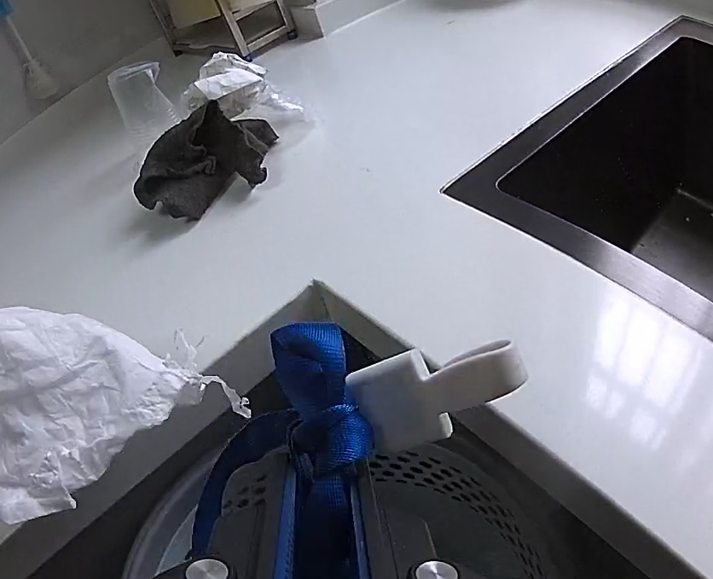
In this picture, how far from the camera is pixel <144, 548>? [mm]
270 millimetres from the camera.
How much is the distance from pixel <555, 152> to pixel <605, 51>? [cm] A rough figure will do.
Close to 18 centimetres.
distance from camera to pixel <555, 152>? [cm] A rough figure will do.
It's about 34 centimetres away.
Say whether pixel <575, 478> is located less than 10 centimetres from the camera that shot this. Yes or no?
no
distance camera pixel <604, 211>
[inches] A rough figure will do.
Somewhere near 17 inches.
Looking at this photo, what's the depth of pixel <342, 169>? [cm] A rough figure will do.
I'd say 36 centimetres.
